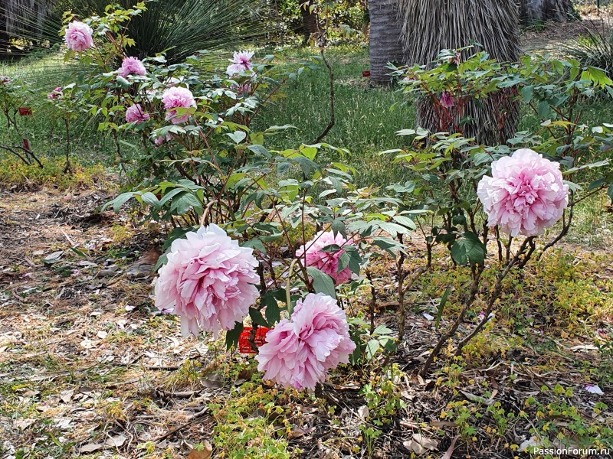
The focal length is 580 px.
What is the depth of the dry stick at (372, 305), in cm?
208.6
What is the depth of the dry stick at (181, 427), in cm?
194.6
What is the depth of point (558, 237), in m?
2.455
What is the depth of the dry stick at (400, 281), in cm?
212.3
